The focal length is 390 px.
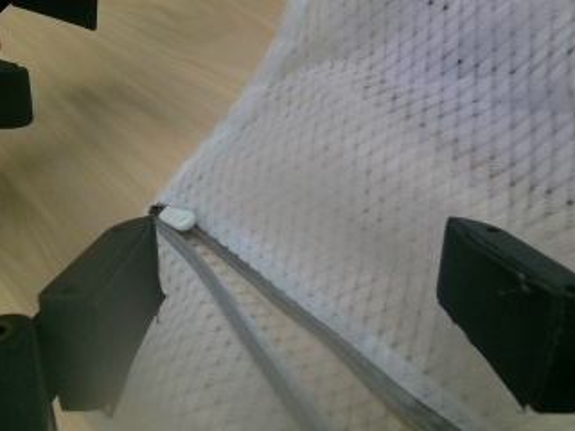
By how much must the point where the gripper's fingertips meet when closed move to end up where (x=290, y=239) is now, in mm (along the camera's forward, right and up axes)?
(58, -1, -4)

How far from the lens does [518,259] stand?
7.5cm

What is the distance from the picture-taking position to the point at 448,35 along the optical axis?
173 millimetres

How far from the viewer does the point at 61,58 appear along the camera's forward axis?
29.0 cm

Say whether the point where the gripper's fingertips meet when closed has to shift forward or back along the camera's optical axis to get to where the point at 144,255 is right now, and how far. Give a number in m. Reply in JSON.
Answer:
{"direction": "back", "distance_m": 0.026}

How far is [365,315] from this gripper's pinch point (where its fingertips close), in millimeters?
54

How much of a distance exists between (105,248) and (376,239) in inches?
4.20

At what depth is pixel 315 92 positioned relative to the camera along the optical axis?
19.1 cm

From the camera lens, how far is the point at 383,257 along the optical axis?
0.154m

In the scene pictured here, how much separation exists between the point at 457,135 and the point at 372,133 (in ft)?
0.109

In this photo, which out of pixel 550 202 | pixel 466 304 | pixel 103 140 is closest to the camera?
pixel 466 304

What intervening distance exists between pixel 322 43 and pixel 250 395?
0.162m

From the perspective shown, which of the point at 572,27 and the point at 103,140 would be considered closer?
the point at 572,27

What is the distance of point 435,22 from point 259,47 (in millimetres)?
100

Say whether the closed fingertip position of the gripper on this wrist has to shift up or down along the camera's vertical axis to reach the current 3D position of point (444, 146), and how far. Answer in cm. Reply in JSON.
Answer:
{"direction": "up", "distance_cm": 3.4}

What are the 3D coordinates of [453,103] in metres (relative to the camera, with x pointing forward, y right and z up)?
(0.167, 0.069, 0.047)

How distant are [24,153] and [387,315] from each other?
0.257 metres

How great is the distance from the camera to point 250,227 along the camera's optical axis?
0.181 metres

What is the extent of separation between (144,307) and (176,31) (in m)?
0.229

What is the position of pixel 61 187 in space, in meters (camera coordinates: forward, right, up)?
(0.232, -0.139, 0.017)

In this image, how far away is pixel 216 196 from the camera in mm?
194

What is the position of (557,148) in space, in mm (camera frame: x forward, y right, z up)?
(145, 96, 24)

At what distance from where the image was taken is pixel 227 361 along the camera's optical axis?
15.4 cm

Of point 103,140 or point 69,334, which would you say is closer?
point 69,334

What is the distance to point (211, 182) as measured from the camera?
0.199m

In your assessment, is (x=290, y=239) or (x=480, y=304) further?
(x=290, y=239)

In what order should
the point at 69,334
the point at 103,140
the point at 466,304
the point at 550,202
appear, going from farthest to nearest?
the point at 103,140 → the point at 550,202 → the point at 466,304 → the point at 69,334
